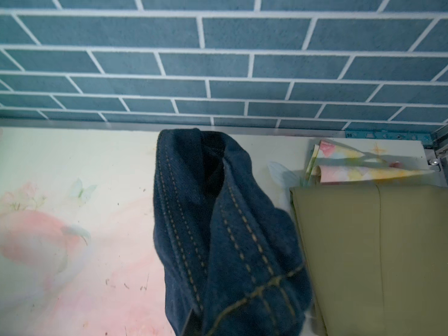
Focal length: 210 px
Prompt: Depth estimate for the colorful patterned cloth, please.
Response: about 0.326 meters

